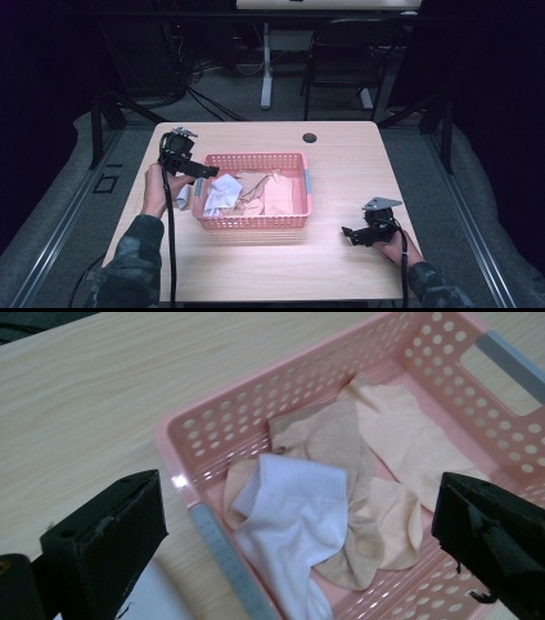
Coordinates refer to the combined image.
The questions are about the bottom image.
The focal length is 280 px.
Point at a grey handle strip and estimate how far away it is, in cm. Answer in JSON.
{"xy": [225, 558], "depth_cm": 15.8}
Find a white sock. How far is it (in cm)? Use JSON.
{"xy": [292, 524], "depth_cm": 21.3}
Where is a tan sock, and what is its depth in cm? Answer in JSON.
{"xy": [334, 449], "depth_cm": 25.2}
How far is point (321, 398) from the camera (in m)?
0.298
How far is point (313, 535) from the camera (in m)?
0.224
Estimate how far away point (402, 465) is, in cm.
27.7
